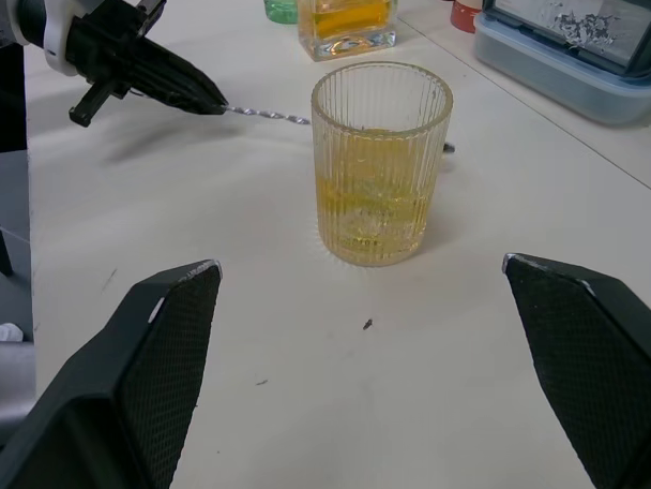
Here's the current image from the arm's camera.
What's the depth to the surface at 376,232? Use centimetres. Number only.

22.8

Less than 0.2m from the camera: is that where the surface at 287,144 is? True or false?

false

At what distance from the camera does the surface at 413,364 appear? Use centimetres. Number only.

20.9

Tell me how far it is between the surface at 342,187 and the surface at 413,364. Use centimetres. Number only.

9.5

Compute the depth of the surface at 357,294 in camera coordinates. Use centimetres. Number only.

23.7

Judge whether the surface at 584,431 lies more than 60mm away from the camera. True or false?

true

